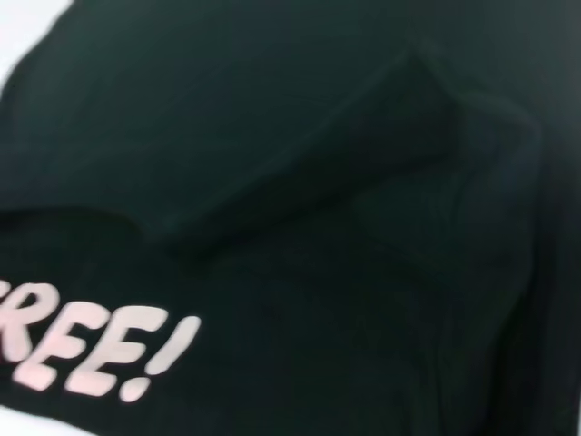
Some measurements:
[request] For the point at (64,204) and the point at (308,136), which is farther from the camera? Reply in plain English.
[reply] The point at (64,204) is further.
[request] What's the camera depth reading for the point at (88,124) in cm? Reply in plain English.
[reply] Close to 45.7 cm.
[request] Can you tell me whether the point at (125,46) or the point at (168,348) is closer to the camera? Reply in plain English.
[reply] The point at (168,348) sits closer.
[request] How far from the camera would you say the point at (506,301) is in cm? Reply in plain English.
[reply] Around 22.6 cm.
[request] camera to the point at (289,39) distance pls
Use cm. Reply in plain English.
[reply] The point at (289,39) sits about 41.0 cm away.
